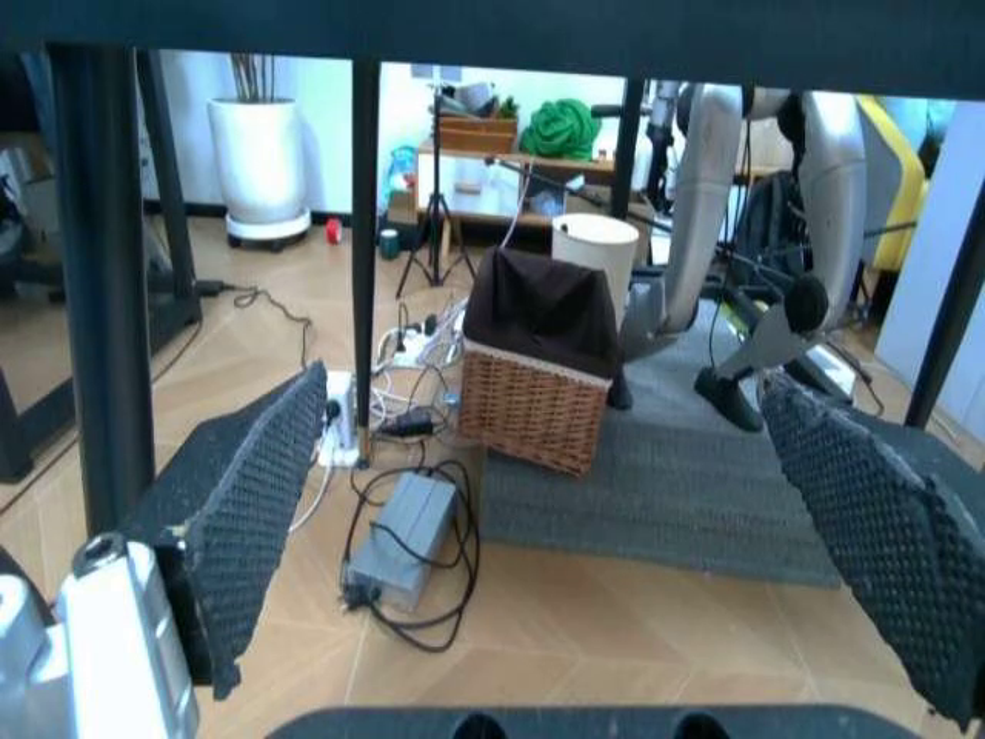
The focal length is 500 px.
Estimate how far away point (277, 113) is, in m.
2.15
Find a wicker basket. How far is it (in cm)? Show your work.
Pixel: (531, 408)
Edge pixels: (464, 392), (599, 429)
Size in the image = sqrt((599 - 464)^2 + (429 - 392)^2) = 140 px
Real size: about 28.1 cm
Distance from the camera = focal length * real size / size in the image = 500 * 28.1 / 140 = 100.4 cm
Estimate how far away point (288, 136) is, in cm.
222.3
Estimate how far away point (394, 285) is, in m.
2.10
